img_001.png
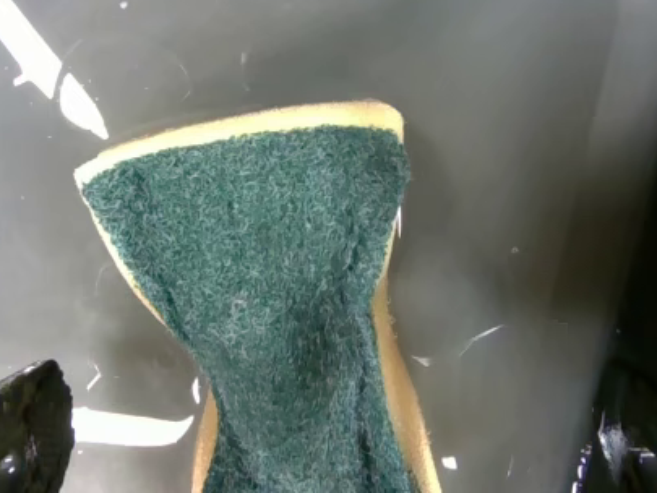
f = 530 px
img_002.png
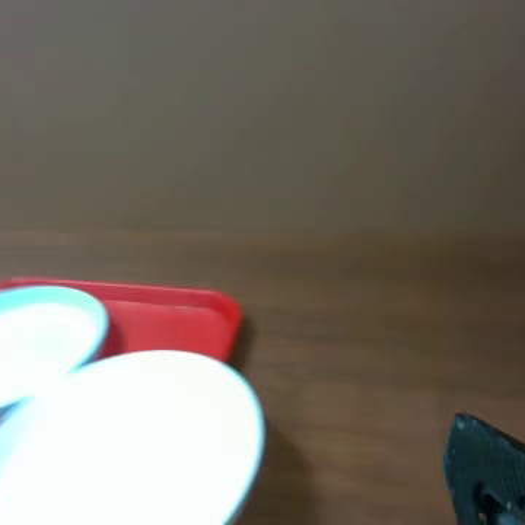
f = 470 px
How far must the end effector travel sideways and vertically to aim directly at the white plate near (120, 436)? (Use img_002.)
68 millimetres to the left and 174 millimetres down

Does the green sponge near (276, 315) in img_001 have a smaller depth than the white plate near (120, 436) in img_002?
Yep

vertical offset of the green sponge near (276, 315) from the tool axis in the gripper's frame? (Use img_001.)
16 millimetres up

